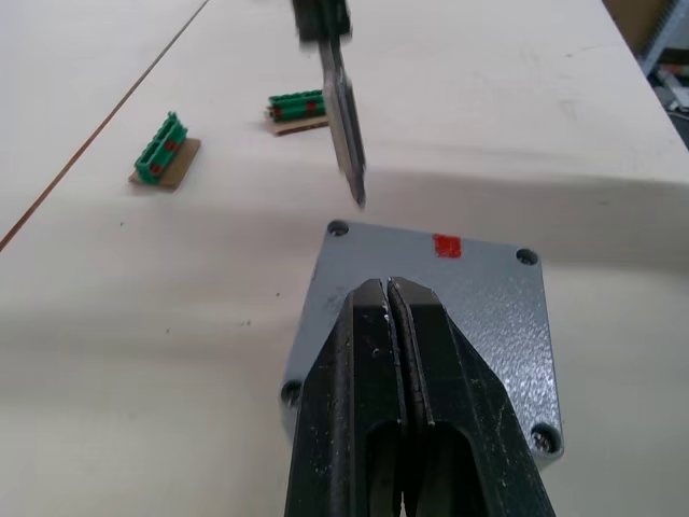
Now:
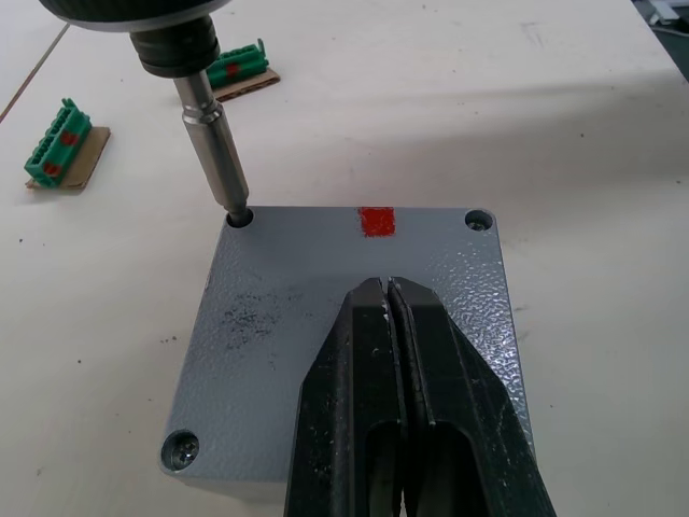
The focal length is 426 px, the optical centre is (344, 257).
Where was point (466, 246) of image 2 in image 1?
[516, 276]
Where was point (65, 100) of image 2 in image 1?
[170, 113]
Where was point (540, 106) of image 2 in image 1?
[573, 173]
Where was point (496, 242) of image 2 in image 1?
[540, 276]
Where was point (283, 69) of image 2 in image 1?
hidden
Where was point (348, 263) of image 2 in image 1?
[428, 275]
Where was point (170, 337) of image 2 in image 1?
[245, 322]
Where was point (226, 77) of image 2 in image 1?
[305, 111]
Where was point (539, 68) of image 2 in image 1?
[574, 141]
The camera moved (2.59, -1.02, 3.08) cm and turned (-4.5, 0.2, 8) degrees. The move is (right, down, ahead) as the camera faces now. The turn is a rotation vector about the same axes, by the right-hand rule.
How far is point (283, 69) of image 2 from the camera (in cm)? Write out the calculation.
Same point in image 1: hidden, so can't triangulate
Estimated depth ~ 25.4 cm
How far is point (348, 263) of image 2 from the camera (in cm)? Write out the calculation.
Same point in image 1: (428, 275)
Lens distortion: small
With the camera's turn undone = (428, 275) rotated by (4.5, -0.2, -8) degrees = (426, 230)
Disparity in x = 426 - 348 = 78 px
Pixels from centre = 426 - 344 = 82 px
Depth = (focal length * move right - pixels from centre * move ahead) / disparity = (426 * 2.59 - 82 * 3.08) / 78 = (1103.34 - 252.56) / 78 = 850.78 / 78 = 10.9 cm
